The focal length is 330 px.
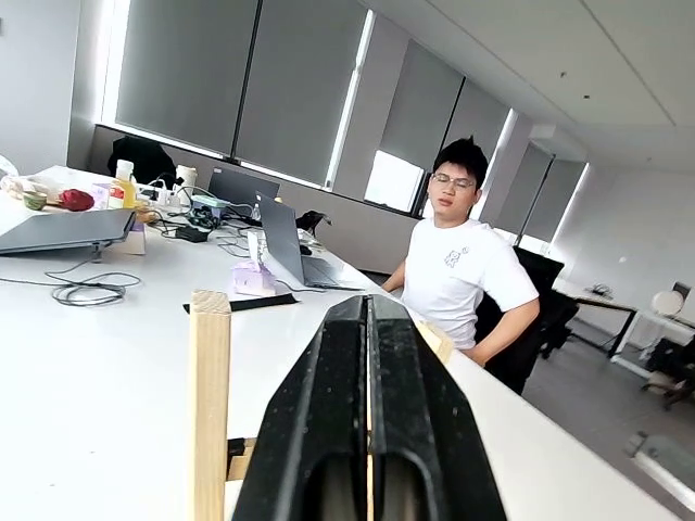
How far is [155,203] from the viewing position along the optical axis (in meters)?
1.133

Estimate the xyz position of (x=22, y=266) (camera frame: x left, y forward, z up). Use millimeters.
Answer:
(563, 547, 26)

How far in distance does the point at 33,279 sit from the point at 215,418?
57.4 centimetres

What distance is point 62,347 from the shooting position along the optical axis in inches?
16.13

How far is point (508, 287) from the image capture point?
3.060 ft

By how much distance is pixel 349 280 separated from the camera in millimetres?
1024

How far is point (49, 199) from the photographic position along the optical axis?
2.698ft

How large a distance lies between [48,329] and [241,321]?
0.257 metres

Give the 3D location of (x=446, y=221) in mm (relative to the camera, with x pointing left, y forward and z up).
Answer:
(-271, 1012, 185)

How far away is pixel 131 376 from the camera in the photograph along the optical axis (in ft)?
1.323

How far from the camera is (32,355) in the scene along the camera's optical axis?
0.383m

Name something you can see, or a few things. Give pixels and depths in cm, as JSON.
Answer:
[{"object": "leg", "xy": [210, 402], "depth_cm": 17.0}]

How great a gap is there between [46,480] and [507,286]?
3.165 ft

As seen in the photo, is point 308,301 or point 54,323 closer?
point 54,323

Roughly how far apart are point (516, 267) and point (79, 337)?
0.969 metres

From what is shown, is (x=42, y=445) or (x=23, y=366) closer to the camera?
(x=42, y=445)

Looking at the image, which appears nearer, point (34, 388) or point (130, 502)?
point (130, 502)

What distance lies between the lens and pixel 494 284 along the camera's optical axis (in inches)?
37.39
